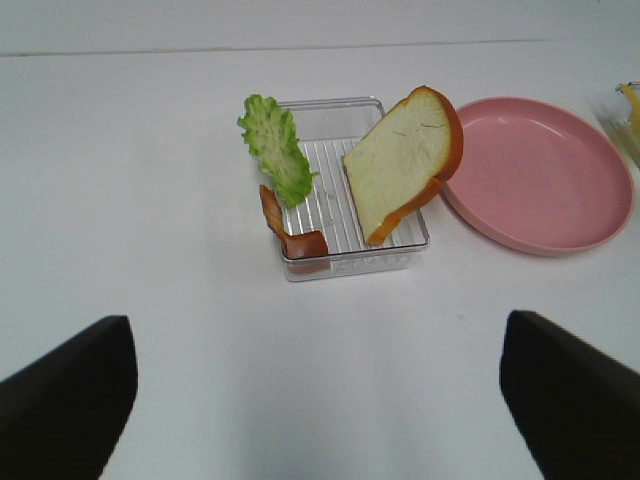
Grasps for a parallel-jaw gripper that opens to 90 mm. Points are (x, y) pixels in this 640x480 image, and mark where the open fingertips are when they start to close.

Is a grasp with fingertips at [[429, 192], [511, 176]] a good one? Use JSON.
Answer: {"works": false, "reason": "slips"}

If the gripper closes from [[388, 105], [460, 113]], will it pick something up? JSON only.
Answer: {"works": false, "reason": "slips"}

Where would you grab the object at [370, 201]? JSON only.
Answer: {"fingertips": [[360, 246], [372, 287]]}

